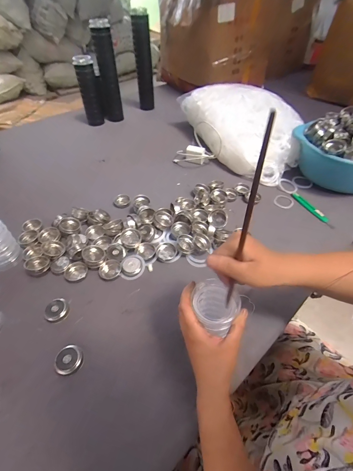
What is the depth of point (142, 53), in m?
0.98
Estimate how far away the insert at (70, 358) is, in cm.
39.8
